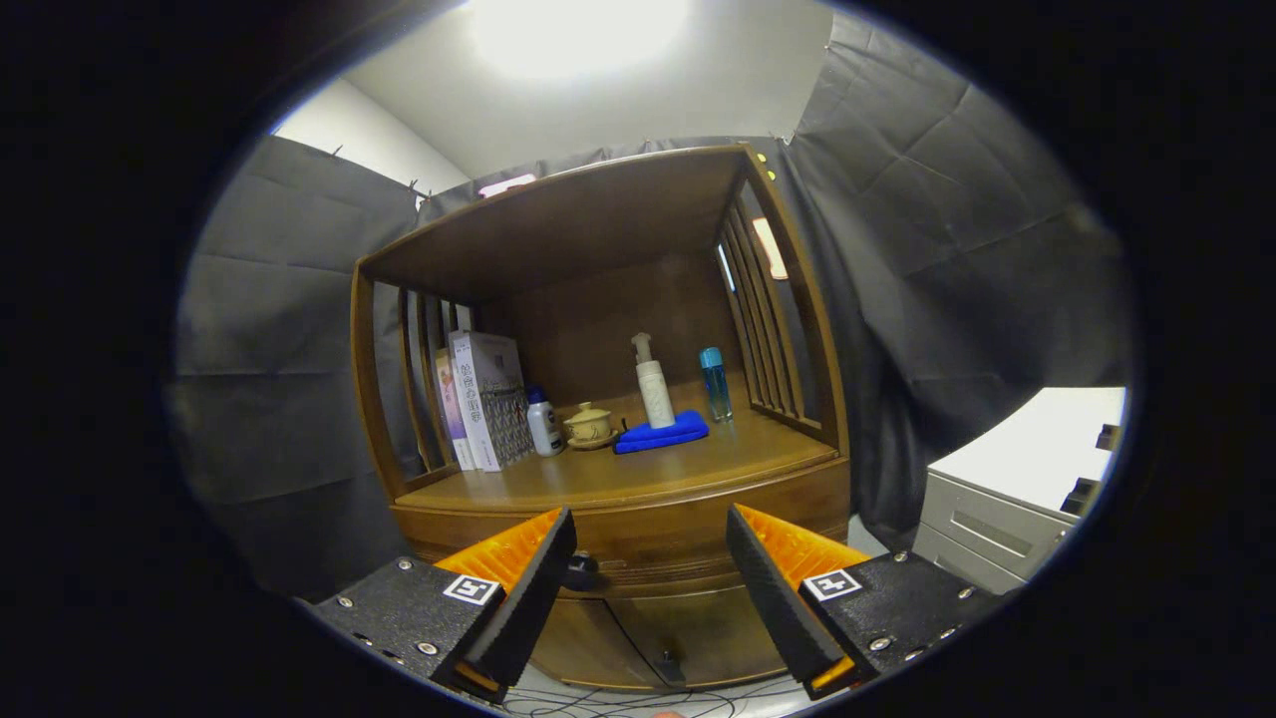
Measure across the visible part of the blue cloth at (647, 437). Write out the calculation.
Physical span ≈ 14.1 cm
Endpoints: (614, 447), (704, 421)
Span in pixels = √((704 − 614)² + (447 − 421)²) = 94 px
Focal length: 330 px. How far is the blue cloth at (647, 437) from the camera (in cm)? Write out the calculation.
Depth = focal length × physical span ÷ span in pixels = 330 × 14.1 ÷ 94 = 49.5 cm
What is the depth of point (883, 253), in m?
0.791
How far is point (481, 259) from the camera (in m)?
0.451
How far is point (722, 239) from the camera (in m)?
0.532
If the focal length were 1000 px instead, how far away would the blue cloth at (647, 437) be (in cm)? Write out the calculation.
Depth = focal length × physical span ÷ span in pixels = 1000 × 14.1 ÷ 94 = 150.0 cm
